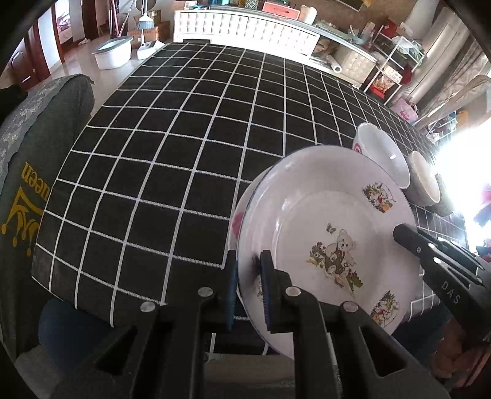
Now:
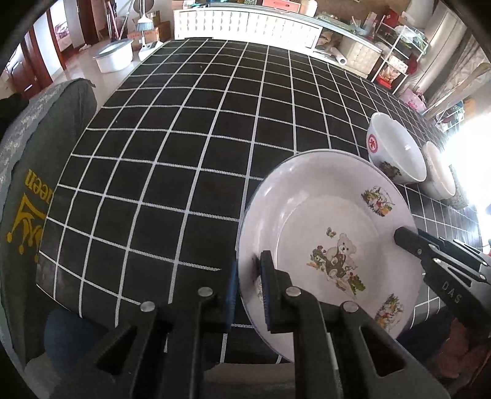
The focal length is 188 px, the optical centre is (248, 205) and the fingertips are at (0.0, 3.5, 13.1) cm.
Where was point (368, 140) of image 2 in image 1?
[353, 149]
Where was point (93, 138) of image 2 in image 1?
[92, 135]
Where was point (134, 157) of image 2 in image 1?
[133, 157]
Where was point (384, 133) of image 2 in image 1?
[369, 143]
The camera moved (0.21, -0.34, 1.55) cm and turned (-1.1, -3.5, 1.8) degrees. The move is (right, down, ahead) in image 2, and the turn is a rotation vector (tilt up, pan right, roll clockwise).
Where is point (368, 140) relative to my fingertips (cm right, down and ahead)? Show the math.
Same point in image 1: (353, 149)
Lens distortion: too large to triangulate
Depth ~ 19.9 cm
Right of the camera ~ 15.7 cm
Down from the camera ~ -8.5 cm
From the fingertips = (right, down, depth) - fingertips = (15.7, -8.5, 19.9) - (0.0, 3.5, 13.1) = (15.7, -12.0, 6.8) cm
Would the fingertips close on that exact spot? no
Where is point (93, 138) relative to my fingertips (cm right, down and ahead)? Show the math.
Same point in image 1: (92, 135)
Lens distortion: noticeable, but triangulation still works here
Without the rotation = (92, 135) rotated by (1.1, 3.5, -1.8) degrees = (107, 139)
Disparity in x = 107 - 93 = 14 px
Pixels from centre = 107 - 248 = -141 px
Depth = (focal length * move right - pixels from centre * move ahead) / disparity = (188 * 0.21 - (-141) * 1.55) / 14 = (39.48 - (-218.55)) / 14 = 258.03 / 14 = 18.4 cm
Right of the camera ~ -21.9 cm
Down from the camera ~ -9.5 cm
From the fingertips = (right, down, depth) - fingertips = (-21.9, -9.5, 18.4) - (0.0, 3.5, 13.1) = (-21.9, -13.0, 5.3) cm
Would the fingertips close on that exact spot? no
